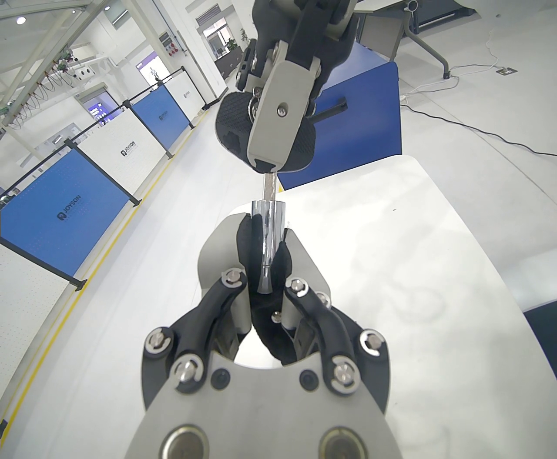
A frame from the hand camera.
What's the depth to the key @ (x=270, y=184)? I'd say 11.8 cm.
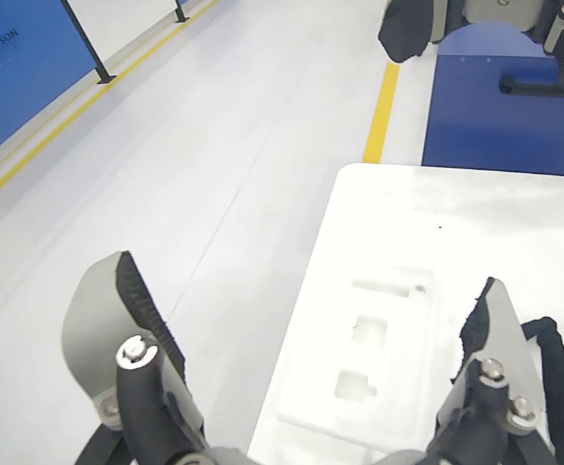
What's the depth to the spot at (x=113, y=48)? I'd say 318.8 cm.
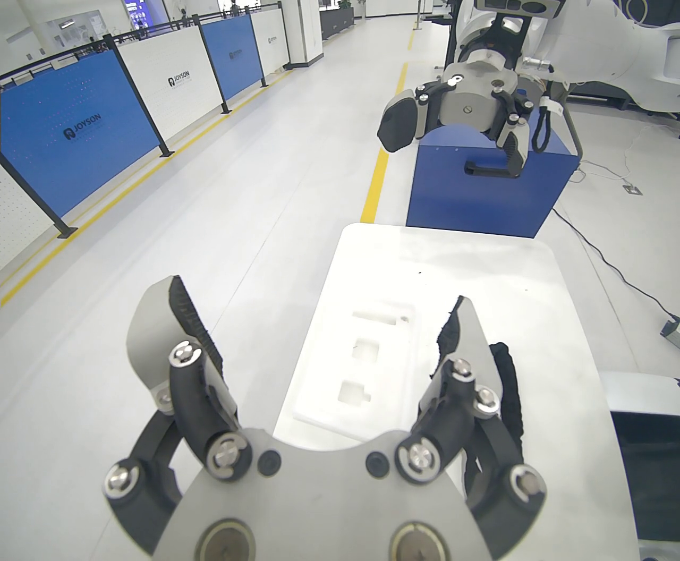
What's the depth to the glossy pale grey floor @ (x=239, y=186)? I'd say 224.2 cm.
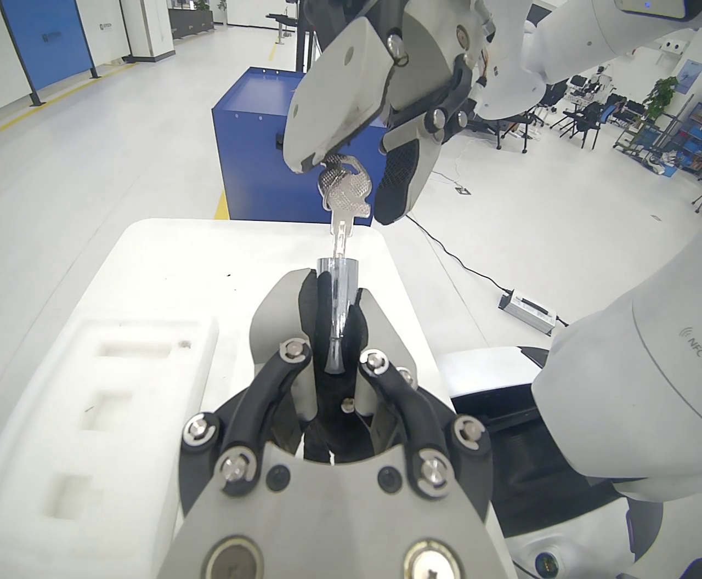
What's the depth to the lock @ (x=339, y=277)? I'd say 11.4 cm.
